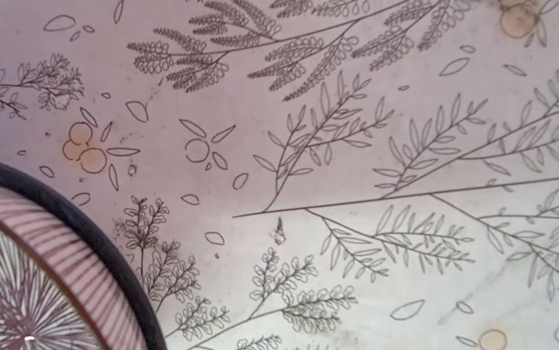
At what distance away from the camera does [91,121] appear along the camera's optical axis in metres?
0.145

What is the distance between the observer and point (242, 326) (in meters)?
0.160

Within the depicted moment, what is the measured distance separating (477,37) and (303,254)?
0.085 metres

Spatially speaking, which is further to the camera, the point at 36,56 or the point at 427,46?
the point at 427,46

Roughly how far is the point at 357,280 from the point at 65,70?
0.402 ft

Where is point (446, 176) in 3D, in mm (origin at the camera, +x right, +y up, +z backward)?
(51, -1, -169)

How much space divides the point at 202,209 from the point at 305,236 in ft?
0.119

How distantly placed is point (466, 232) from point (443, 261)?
0.012 metres

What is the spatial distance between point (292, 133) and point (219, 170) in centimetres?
2.7

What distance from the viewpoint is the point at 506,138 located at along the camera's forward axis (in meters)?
0.171

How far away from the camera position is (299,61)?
0.514 ft

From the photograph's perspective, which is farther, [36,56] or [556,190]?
[556,190]

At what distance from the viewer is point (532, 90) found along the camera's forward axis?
171mm

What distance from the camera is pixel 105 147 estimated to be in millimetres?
147

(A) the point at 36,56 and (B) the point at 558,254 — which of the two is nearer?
(A) the point at 36,56

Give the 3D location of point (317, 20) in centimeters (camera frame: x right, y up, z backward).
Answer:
(1.0, 4.7, -15.7)

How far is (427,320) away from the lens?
0.563 feet

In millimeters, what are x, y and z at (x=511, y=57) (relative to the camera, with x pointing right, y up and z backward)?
(69, 35, -169)

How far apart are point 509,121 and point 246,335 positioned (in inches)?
4.26

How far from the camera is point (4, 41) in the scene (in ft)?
0.451

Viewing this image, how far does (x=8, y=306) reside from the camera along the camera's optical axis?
0.380 ft
